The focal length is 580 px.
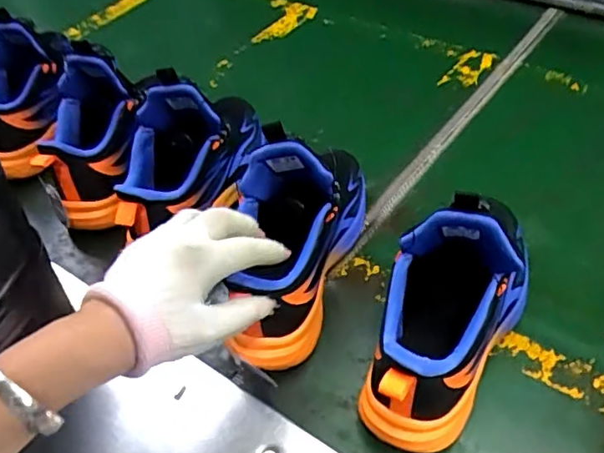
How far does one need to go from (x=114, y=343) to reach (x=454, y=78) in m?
0.653

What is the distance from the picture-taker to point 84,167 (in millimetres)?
588

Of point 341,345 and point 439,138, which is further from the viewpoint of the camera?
point 439,138

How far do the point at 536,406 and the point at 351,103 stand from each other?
0.663 m

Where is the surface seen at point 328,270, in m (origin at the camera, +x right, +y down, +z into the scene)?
(0.026, 0.044, 0.575)

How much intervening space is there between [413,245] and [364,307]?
0.128m

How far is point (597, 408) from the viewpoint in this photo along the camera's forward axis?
47.3 cm

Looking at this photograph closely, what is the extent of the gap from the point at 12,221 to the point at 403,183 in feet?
1.343

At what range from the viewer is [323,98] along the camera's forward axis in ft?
3.447

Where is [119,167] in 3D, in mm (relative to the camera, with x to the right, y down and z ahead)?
(-194, -63, 614)

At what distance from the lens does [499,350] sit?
20.23 inches

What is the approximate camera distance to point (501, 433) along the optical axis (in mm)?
464

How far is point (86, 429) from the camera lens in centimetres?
44.7

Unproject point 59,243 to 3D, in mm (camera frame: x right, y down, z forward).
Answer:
(-271, 19, 640)

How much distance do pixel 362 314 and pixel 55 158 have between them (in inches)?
13.24

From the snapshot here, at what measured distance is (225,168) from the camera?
0.609 m

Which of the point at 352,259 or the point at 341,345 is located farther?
the point at 352,259

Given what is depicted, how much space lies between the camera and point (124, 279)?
348 millimetres

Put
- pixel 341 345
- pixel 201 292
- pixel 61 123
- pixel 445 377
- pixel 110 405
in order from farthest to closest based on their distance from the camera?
pixel 61 123
pixel 341 345
pixel 110 405
pixel 445 377
pixel 201 292

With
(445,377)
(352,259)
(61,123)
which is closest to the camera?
(445,377)

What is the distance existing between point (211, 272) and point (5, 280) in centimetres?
16.3

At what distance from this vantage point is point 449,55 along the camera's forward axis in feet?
2.835

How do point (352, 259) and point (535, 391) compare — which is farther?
point (352, 259)
